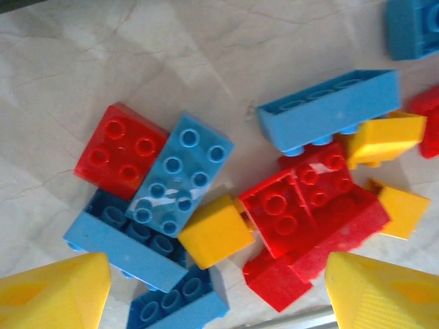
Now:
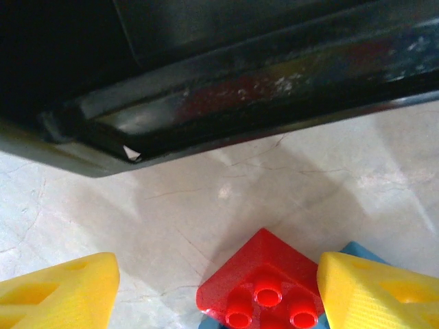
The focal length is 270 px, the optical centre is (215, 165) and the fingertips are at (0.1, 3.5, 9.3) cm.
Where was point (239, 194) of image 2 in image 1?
[93, 76]
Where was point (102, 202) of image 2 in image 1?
out of view
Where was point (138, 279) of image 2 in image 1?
[19, 171]
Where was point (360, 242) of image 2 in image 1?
[189, 110]
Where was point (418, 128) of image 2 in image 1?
[202, 18]
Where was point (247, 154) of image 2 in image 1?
[94, 41]
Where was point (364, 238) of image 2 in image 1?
[190, 106]
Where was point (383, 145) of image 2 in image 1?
[185, 31]
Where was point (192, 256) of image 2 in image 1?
[65, 139]
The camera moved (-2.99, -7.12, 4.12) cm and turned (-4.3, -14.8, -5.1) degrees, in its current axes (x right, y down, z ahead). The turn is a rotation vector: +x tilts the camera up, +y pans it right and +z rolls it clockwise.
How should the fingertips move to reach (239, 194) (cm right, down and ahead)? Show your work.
In image 1: (93, 76)
Lens distortion: small
With the camera's turn undone = (93, 76) rotated by (4.3, 14.8, 5.1) degrees = (176, 53)
Disparity in y = 53 - 194 = -141 px
Pixels from centre = 53 - 165 = -112 px
Depth = (focal length * move down - pixels from centre * move ahead) / disparity = (270 * (-7.12) - (-112) * 4.12) / (-141) = (-1922.4 - (-461.44)) / (-141) = -1460.96 / (-141) = 10.4 cm
Right of the camera = (x - centre x) * depth / focal length = (239 - 215) * 10.4 / 270 = 0.9 cm
Down from the camera = (y - centre y) * depth / focal length = (194 - 165) * 10.4 / 270 = 1.1 cm
From the fingertips = (right, down, depth) - fingertips = (0.9, 1.1, 10.4) - (0.1, 3.5, 9.3) = (0.8, -2.4, 1.1) cm
Between the fingers? no
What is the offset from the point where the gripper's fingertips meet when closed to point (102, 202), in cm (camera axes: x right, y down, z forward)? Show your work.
In image 1: out of view, so can't triangulate
Depth by eye: about 11.2 cm
Right of the camera = (x - centre x) * depth / focal length = (102 - 215) * 11.2 / 270 = -4.7 cm
Down from the camera = (y - centre y) * depth / focal length = (202 - 165) * 11.2 / 270 = 1.5 cm
From the fingertips = (right, down, depth) - fingertips = (-4.7, 1.5, 11.2) - (0.1, 3.5, 9.3) = (-4.8, -2.0, 1.9) cm
Between the fingers? no
